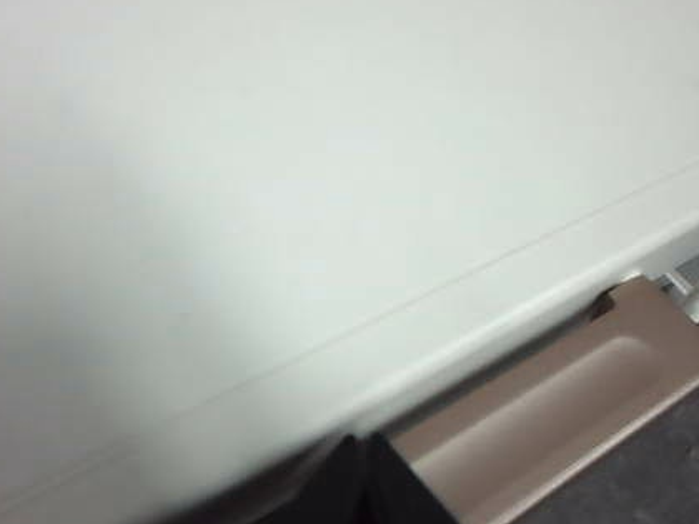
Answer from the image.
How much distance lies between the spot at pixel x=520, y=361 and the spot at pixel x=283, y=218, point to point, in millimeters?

My estimate is 58 millimeters.

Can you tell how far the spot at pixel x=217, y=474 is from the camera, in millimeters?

It's roughly 114 millimeters from the lens.

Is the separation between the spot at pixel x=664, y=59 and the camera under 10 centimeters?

no

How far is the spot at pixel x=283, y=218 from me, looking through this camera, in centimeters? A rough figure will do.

That's 14 centimeters.

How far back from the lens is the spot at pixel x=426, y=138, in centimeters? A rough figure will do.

Depth: 16 centimeters.

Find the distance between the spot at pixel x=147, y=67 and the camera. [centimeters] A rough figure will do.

Maybe 16 centimeters.

